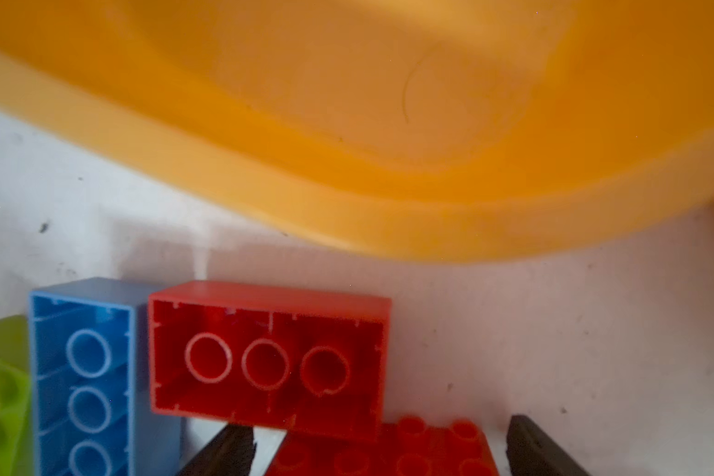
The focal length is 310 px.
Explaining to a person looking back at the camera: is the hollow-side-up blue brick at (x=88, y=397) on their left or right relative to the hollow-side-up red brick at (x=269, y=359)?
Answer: right
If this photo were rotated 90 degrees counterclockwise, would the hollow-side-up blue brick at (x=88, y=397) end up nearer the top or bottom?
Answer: bottom
